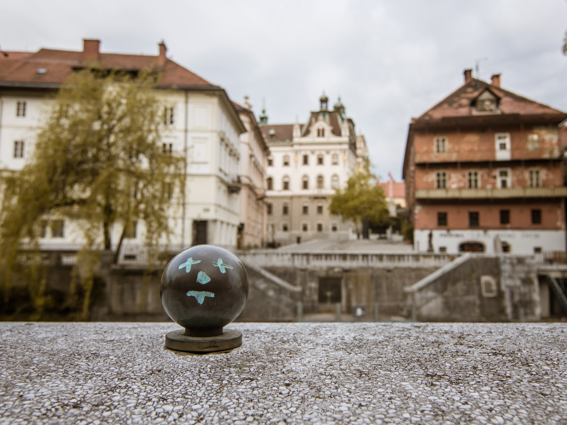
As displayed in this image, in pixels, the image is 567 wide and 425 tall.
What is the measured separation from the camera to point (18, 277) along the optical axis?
19266 millimetres

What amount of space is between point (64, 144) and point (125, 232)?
4.84 meters

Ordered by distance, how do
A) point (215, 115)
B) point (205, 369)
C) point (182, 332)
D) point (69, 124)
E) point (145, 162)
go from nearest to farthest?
point (205, 369) → point (182, 332) → point (69, 124) → point (145, 162) → point (215, 115)

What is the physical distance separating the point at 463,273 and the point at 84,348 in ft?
67.9

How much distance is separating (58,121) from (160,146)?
4.72 meters

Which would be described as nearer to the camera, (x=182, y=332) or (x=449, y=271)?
(x=182, y=332)

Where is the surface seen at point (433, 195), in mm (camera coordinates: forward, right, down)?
(34281, 12653, -1459)

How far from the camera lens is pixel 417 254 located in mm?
23578

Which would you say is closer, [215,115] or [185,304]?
[185,304]

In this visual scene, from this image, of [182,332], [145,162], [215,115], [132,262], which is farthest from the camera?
[215,115]

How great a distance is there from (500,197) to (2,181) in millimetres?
34155

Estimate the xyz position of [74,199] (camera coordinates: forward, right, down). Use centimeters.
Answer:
(1948, -1003, -65)

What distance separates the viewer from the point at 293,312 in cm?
2155

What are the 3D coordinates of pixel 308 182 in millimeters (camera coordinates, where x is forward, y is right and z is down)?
(70500, 4398, -5138)

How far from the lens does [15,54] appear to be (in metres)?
41.1

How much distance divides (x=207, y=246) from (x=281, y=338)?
2.30 metres

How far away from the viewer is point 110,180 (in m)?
18.8

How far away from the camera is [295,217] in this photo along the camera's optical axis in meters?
69.1

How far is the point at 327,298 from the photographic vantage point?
78.2 feet

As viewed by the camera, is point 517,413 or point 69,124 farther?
point 69,124

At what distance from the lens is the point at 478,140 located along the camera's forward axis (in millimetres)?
35156

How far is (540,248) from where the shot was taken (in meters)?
33.8

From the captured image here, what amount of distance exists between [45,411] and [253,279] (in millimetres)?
18123
